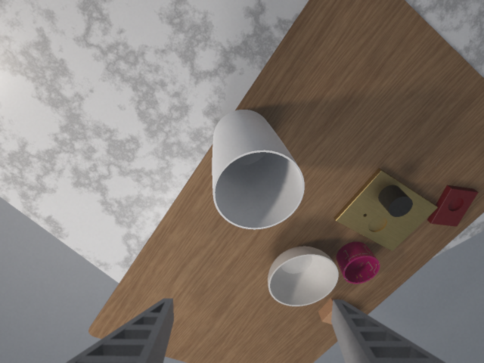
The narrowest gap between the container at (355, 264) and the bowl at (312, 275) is 13 mm.
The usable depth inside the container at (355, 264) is 25 mm.
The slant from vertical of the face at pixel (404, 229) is 90°.
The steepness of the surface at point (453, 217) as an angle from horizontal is 0°.
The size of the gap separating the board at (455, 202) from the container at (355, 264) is 94 mm.
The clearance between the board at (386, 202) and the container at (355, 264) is 12 mm.
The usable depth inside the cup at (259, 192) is 119 mm.
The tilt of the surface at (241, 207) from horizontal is 88°.
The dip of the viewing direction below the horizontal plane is 59°.
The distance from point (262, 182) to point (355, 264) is 246 mm.
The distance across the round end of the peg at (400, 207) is 32 mm.
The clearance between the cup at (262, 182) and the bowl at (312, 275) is 130 mm.
